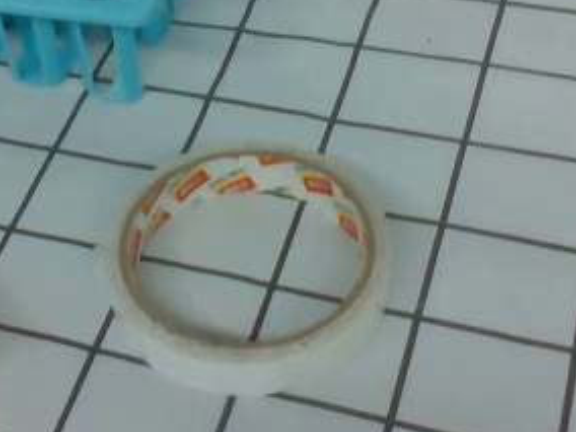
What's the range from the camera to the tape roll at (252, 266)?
around 16.5 inches
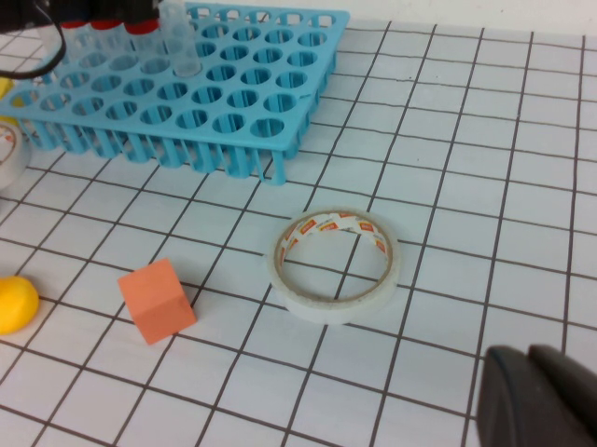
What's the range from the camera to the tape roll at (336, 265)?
around 16.3 inches
